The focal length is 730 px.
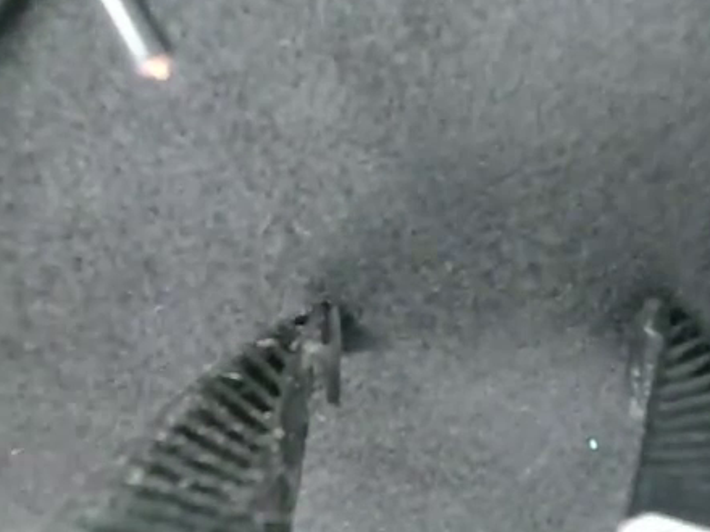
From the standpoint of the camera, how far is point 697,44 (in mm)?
92

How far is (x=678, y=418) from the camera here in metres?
0.09

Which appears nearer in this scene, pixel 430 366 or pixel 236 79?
pixel 236 79

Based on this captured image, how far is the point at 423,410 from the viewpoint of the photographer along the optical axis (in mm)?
125

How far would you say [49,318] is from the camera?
4.76 inches

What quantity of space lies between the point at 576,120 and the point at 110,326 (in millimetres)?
79

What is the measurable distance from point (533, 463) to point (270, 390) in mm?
52

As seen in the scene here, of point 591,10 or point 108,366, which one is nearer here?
point 591,10

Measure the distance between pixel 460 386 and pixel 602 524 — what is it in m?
0.04

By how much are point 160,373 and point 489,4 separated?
78 millimetres

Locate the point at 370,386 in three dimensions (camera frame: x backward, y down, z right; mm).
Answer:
(-123, 20, 3)

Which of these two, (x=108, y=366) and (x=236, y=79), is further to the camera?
(x=108, y=366)

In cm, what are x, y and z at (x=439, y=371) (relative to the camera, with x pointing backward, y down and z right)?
(-12.1, 1.7, 1.4)

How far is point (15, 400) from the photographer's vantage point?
13.0 cm

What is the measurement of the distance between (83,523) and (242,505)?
0.057ft

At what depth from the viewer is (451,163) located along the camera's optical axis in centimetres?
10.3

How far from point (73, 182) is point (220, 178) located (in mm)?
21

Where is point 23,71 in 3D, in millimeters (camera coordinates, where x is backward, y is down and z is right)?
(-101, -26, -45)

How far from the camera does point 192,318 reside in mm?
119

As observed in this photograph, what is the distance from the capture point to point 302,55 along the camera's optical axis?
0.10 metres

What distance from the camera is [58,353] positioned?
124 millimetres
